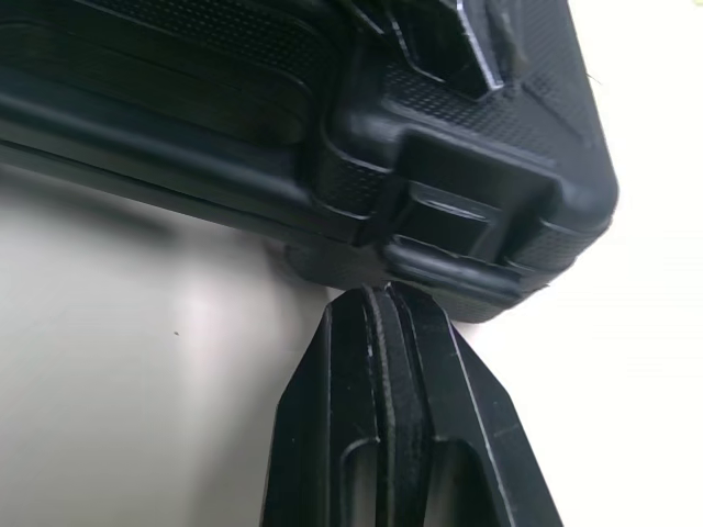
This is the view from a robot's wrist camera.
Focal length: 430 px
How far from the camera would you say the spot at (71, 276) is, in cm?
The camera is 9.3 cm from the spot at (71, 276).
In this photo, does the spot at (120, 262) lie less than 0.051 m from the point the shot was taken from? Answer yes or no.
no
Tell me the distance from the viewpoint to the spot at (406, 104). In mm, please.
Maybe 67 mm.
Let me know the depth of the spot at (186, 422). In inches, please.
3.4 in.
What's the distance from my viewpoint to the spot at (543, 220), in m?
Approximately 0.076 m.
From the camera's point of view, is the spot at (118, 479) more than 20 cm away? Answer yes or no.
no
